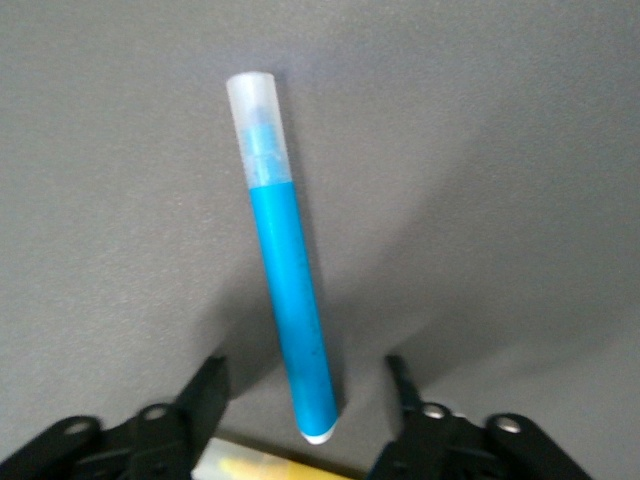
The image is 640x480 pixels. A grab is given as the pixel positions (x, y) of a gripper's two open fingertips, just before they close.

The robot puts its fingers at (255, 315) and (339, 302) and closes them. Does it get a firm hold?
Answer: Yes

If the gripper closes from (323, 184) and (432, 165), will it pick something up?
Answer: No

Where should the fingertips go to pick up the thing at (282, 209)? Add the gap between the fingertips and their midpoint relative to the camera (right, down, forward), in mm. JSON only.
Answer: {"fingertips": [[238, 280], [341, 263]], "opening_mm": 38, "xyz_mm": [-12, 11, 139]}

